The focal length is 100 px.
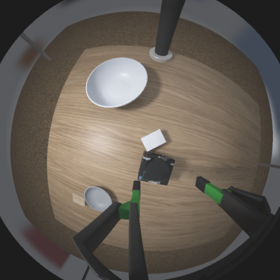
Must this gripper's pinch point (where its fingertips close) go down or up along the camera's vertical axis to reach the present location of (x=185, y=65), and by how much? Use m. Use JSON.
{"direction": "up", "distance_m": 0.358}

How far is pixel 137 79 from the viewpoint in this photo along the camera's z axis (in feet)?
0.875

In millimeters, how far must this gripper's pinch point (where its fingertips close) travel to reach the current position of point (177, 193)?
200

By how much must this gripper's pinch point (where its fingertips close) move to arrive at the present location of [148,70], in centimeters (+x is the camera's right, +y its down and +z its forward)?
(-1.3, -30.6, 15.7)

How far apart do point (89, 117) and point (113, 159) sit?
0.510 feet

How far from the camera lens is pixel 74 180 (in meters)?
0.281

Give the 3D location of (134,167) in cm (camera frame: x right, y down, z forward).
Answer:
(-1.7, 8.1, 28.0)

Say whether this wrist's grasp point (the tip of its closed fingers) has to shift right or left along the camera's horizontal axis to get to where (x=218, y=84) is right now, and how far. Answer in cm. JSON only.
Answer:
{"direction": "right", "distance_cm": 29.4}

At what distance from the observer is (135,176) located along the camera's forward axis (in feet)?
0.916

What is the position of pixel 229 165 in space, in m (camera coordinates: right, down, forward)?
(0.358, 0.103, 0.274)

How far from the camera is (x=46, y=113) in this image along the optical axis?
3.931 feet

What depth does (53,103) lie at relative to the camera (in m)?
1.199

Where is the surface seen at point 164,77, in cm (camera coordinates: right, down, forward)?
(8.4, -21.2, 28.5)

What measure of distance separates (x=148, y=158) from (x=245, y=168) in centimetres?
50.8

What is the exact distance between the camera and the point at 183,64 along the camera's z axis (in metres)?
0.286

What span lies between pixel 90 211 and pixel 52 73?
2.671 m

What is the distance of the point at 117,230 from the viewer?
10.80 inches

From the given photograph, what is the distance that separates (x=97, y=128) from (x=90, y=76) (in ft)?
0.542

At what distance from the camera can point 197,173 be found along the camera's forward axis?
27.6cm

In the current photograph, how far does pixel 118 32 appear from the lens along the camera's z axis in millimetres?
1224

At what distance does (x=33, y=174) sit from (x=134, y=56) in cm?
276.1

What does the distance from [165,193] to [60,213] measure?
51.8 centimetres
